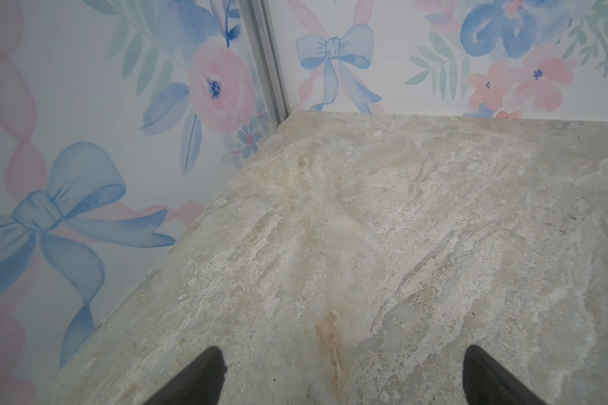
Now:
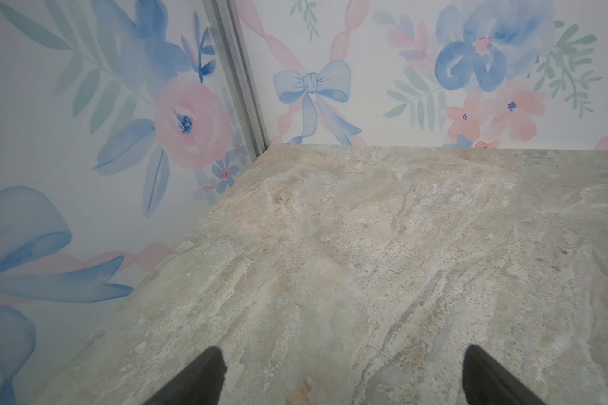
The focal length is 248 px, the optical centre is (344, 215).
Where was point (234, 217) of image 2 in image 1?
[262, 179]
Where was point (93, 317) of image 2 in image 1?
[145, 260]
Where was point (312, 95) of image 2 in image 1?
[333, 61]
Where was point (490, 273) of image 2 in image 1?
[499, 234]
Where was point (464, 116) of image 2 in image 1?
[487, 84]
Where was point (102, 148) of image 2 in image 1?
[147, 110]
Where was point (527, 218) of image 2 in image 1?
[540, 186]
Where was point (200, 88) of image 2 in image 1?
[226, 53]
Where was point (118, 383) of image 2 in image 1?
[177, 307]
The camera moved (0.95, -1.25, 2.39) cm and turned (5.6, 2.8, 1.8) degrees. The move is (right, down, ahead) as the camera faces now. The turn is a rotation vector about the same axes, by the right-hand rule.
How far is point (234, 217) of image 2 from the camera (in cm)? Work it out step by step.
Match in image 1: (262, 179)
Lens distortion: small
Corrected for the turn = (262, 179) rotated by (-5.6, -2.8, -1.8) degrees = (248, 206)
Shift in x = 248 - 234 = 14 px
Pixels from centre = 248 - 344 = -96 px
Depth = (focal length * move right - pixels from centre * move ahead) / shift = (248 * 0.95 - (-96) * 2.39) / 14 = (235.6 - (-229.44)) / 14 = 465.04 / 14 = 33.2 cm
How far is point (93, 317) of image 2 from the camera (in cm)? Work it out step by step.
Match in image 1: (145, 260)
Lens distortion: small, but non-square pixels can throw off triangulation
Depth by eye ≈ 26.3 cm
